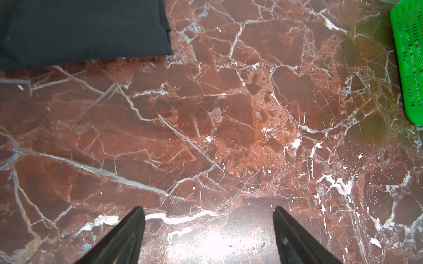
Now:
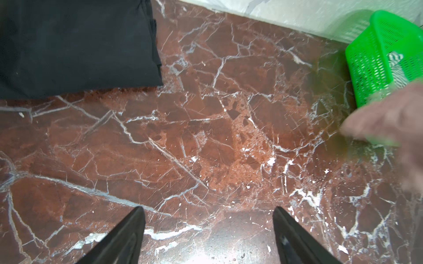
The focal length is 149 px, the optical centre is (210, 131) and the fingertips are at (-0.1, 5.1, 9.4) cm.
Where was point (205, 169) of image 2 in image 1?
[221, 151]
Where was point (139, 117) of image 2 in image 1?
[147, 91]
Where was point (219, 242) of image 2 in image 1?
[237, 229]
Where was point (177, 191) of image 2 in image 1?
[190, 173]
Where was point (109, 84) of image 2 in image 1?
[112, 53]
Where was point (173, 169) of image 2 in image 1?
[186, 150]
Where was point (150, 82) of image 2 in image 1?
[158, 50]
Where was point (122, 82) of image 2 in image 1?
[127, 51]
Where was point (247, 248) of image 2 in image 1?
[268, 237]
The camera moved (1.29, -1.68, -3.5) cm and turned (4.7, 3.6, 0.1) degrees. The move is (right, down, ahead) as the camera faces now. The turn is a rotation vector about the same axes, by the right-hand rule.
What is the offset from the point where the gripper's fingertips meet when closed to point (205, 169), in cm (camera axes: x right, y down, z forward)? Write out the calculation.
Match in image 1: (221, 151)
Lens distortion: small
Without the rotation = (221, 151) rotated by (-4.7, -3.6, -0.1) degrees = (212, 164)
Parallax in x = 212 − 205 = 7 px, too small to triangulate
Estimated depth ≈ 28.8 cm
Right of the camera ≈ -1.1 cm
Down from the camera ≈ 7.0 cm
Offset = (right, down, depth) − fingertips = (-1.1, 7.0, 28.8) − (-0.1, 5.1, 9.4) = (-1.0, 1.9, 19.4) cm
Between the fingers? no
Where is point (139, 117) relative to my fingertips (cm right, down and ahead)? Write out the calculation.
Match in image 1: (147, 91)
Lens distortion: small, but non-square pixels can throw off triangulation
Estimated depth ≈ 27.7 cm
Right of the camera ≈ -13.3 cm
Down from the camera ≈ -2.4 cm
Offset = (right, down, depth) − fingertips = (-13.3, -2.4, 27.7) − (-0.1, 5.1, 9.4) = (-13.2, -7.5, 18.3) cm
Between the fingers? no
